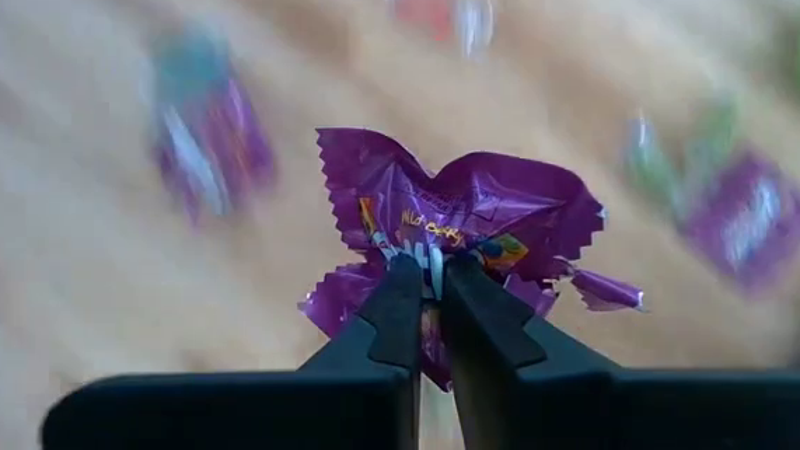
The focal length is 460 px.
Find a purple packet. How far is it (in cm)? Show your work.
Location: (747, 226)
Endpoints: (713, 264), (787, 180)
Size in pixels = √((787 − 713)² + (264 − 180)²) = 112 px
Actual size ≈ 8.4 cm
Depth = focal length × actual size / size in pixels = 460 × 8.4 / 112 = 34.5 cm
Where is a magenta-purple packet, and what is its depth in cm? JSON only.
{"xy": [505, 209], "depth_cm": 11.6}
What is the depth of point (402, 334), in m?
0.067
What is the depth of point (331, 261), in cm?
31.8
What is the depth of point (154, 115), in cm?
31.3
